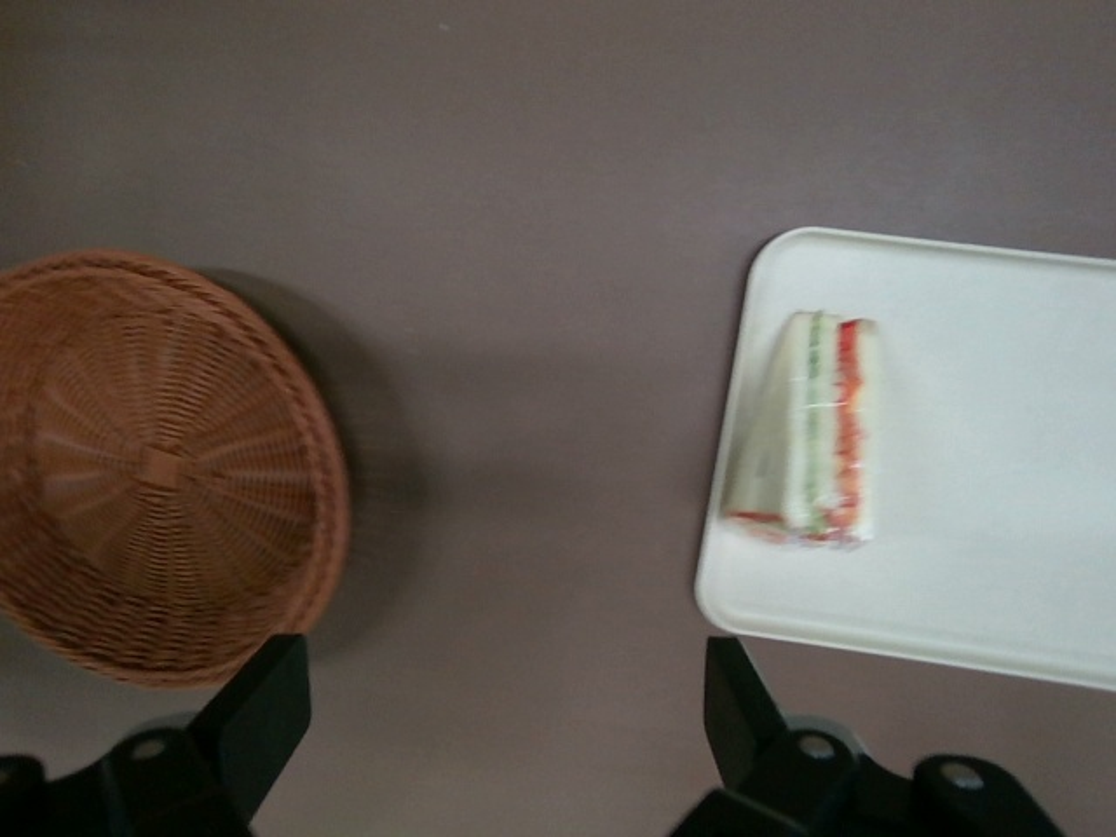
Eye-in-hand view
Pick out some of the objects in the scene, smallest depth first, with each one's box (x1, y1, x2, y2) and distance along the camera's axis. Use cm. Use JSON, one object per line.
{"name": "wrapped sandwich", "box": [724, 312, 879, 546], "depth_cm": 39.2}
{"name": "white plastic tray", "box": [696, 228, 1116, 689], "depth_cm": 43.5}
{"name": "brown wicker basket", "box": [0, 251, 349, 687], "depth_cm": 47.9}

